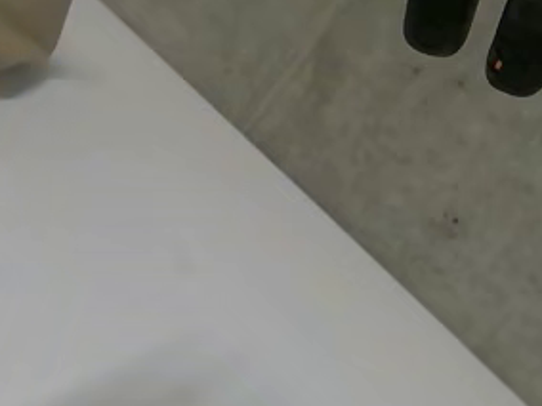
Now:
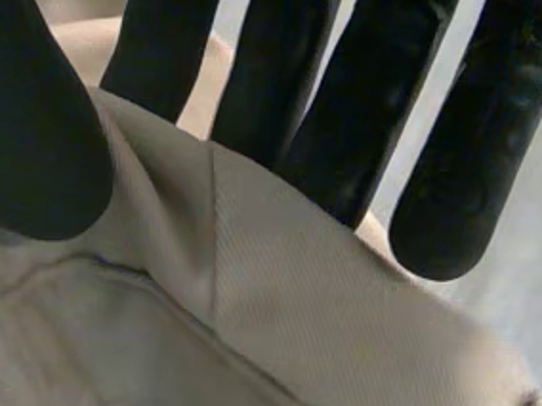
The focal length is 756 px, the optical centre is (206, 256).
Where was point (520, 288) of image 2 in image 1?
[362, 99]
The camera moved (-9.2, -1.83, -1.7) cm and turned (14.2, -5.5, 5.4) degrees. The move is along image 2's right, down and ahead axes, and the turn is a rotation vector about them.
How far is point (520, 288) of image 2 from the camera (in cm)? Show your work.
In image 1: (362, 99)
Lens distortion: small
Without the rotation = (362, 99) rotated by (-14.2, 5.5, -5.4) degrees = (428, 270)
Disparity in x = 428 - 520 = -92 px
Pixels from centre = 428 - 206 = 222 px
Depth = (focal length × move right - pixels from centre × move ahead) / disparity = (756 × (-9.2) - 222 × (-1.7)) / (-92) = (-6955.2 - (-377.4)) / (-92) = -6577.8 / (-92) = 71.5 cm
